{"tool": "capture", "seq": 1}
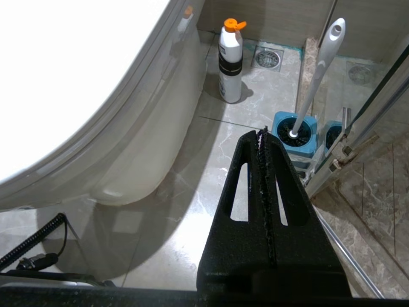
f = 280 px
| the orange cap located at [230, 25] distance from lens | 23 inches |
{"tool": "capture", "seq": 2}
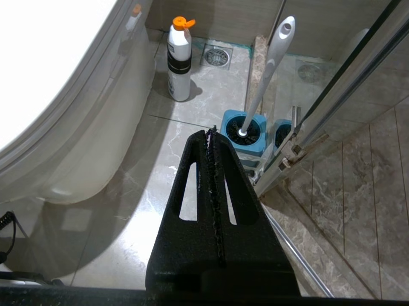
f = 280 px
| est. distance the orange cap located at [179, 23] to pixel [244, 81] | 12 inches |
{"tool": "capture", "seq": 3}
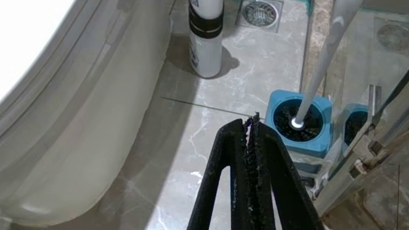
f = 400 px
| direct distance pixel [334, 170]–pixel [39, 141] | 14 inches |
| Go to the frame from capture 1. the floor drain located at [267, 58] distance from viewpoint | 34 inches |
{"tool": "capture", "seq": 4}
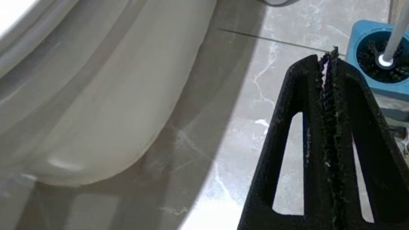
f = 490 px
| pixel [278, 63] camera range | 29 inches |
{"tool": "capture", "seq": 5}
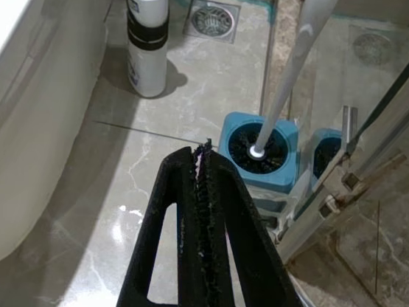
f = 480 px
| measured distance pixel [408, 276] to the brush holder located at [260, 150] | 11 inches |
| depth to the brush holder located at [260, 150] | 23 inches |
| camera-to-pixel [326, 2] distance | 16 inches |
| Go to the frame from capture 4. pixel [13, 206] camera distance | 29 inches |
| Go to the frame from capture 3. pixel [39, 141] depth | 16 inches |
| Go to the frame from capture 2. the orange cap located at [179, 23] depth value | 23 inches |
